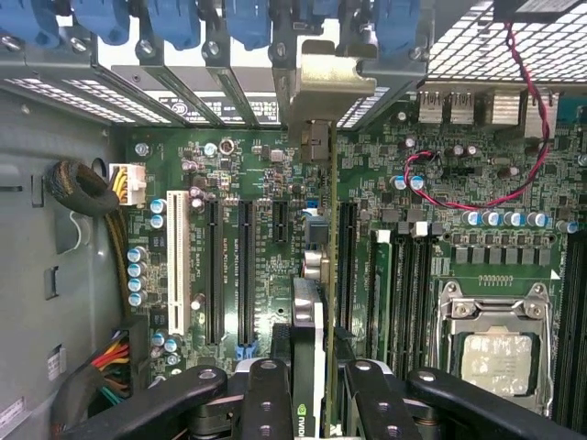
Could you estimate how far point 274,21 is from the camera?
104mm

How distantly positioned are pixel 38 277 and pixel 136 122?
96 millimetres

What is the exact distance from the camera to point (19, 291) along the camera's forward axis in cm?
14.6

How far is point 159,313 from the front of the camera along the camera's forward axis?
22.5 centimetres

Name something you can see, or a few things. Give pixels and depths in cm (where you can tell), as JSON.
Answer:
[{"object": "gpu", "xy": [308, 313]}, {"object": "green motherboard", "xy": [275, 175], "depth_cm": 22.0}, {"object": "twisted red-and-black wire", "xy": [493, 202]}]

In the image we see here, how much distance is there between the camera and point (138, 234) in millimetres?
221

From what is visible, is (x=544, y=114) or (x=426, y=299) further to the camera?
(x=426, y=299)

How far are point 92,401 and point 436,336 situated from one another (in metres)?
0.198

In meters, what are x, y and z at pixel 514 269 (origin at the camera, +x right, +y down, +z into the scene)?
(0.139, 0.029, 0.225)

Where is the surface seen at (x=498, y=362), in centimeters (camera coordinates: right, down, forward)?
(12.9, 8.7, 22.4)

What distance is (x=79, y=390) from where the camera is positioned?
169 mm

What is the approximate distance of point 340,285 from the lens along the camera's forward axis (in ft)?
0.737

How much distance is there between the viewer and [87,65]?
109mm

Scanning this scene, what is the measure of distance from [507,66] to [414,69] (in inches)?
3.14

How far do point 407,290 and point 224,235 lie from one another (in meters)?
0.119

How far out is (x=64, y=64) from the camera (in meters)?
0.109

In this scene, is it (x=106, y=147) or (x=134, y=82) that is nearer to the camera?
(x=134, y=82)

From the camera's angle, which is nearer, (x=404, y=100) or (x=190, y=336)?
(x=404, y=100)
